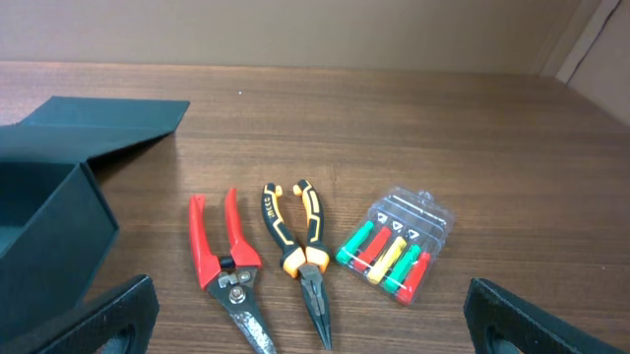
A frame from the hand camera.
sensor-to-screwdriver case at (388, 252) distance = 27.8 cm
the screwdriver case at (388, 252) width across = 7.3 cm
